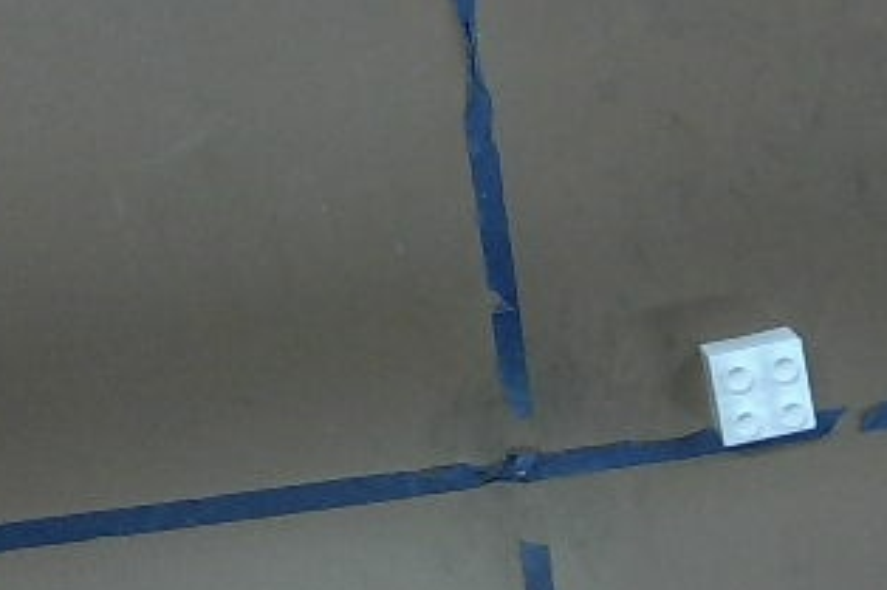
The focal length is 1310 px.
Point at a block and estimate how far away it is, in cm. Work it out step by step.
Position in the image: (758, 376)
Edges: (749, 336), (769, 436)
Apparent span = √((769 - 749)² + (436 - 336)²) = 102 px
Real span ≈ 3.4 cm
Depth = focal length × real span / apparent span = 1310 × 3.4 / 102 = 43.7 cm
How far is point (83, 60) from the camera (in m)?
0.432
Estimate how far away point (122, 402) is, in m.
0.448
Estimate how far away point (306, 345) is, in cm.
44.8
